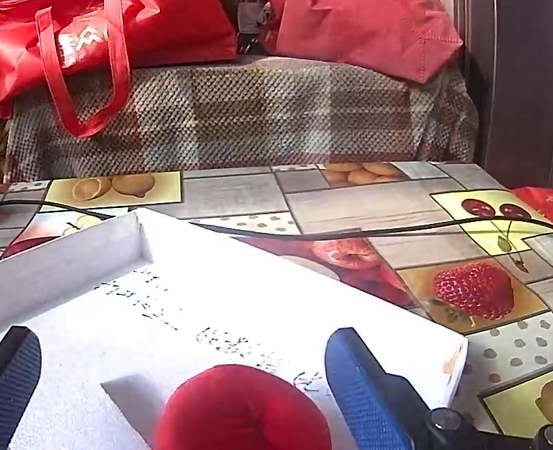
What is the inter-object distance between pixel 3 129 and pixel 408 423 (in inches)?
30.23

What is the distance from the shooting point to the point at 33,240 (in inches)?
13.65

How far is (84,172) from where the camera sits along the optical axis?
1.964 feet

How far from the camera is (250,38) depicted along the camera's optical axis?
71.5 cm

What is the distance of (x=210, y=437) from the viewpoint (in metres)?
0.126

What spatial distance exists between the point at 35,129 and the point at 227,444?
599mm

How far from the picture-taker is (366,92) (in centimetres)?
58.2

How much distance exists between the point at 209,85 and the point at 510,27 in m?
0.508

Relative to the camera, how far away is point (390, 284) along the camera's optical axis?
0.312 m

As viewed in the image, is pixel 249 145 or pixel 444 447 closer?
pixel 444 447

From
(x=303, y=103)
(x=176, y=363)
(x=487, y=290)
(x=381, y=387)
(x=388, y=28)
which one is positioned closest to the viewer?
(x=381, y=387)

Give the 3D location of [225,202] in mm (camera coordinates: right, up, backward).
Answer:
(-52, 23, -435)

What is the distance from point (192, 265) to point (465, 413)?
0.202 m

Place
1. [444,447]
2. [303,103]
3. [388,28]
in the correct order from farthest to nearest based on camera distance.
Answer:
[303,103] > [388,28] > [444,447]

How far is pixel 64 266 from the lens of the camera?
26.8 cm

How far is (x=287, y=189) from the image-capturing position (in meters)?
0.462

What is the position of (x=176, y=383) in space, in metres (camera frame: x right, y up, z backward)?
(-0.050, -0.084, -0.210)

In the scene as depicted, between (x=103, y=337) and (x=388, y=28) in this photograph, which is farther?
(x=388, y=28)

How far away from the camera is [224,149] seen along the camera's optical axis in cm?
61.2

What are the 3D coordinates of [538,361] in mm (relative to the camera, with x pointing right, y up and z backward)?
(176, -86, -231)

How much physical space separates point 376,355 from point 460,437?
0.147 metres

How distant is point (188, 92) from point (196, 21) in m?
0.105
